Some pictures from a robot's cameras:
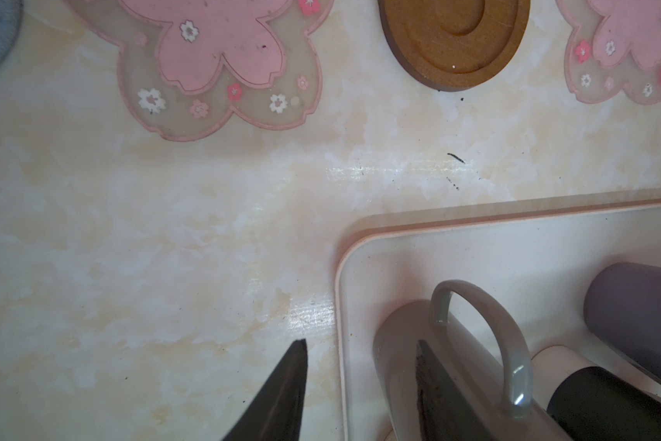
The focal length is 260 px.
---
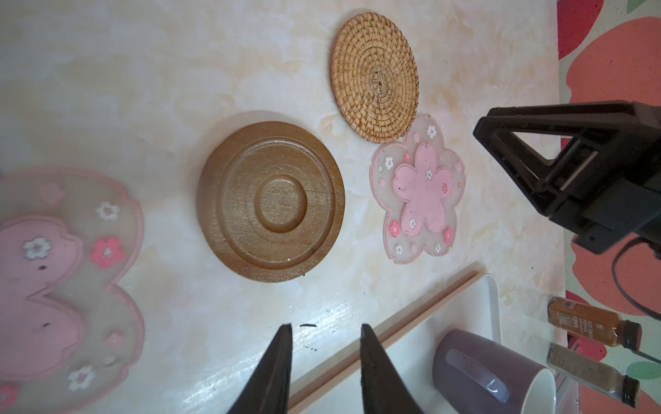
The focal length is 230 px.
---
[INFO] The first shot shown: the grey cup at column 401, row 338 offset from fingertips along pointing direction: 63 mm
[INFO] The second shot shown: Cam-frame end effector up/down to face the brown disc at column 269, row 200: up
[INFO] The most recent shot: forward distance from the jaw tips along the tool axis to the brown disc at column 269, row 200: 90 mm
